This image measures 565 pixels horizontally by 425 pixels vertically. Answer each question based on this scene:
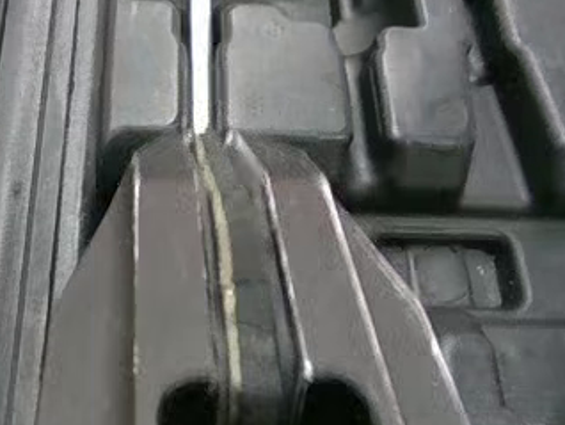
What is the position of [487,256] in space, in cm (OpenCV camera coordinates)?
(3.2, 0.7, 11.5)

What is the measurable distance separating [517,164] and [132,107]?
0.210 ft

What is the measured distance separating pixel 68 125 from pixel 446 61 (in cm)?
6.3

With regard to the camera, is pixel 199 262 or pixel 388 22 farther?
pixel 388 22

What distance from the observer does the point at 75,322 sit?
2.37 inches

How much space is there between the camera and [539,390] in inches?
4.05

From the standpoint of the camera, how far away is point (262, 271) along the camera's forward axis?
6.3 cm

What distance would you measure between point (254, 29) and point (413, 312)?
66 millimetres

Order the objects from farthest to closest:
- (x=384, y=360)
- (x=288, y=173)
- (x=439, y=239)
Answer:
(x=439, y=239), (x=288, y=173), (x=384, y=360)

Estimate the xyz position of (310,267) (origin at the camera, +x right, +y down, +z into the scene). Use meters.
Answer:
(0.002, 0.005, 0.064)

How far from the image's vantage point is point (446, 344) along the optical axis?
8.4 cm

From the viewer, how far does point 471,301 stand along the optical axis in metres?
0.112

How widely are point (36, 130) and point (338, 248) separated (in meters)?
0.053

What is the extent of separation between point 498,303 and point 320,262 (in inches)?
2.24

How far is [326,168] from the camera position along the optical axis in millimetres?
109

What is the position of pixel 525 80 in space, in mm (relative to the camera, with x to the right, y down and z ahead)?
(40, -22, 122)

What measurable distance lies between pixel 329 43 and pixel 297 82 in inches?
0.44

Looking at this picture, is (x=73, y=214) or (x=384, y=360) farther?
(x=73, y=214)

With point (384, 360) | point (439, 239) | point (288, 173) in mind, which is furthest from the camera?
point (439, 239)

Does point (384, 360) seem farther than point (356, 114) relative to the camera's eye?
No

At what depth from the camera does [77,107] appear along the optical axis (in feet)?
0.327

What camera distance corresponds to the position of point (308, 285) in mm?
62

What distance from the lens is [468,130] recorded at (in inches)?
4.46
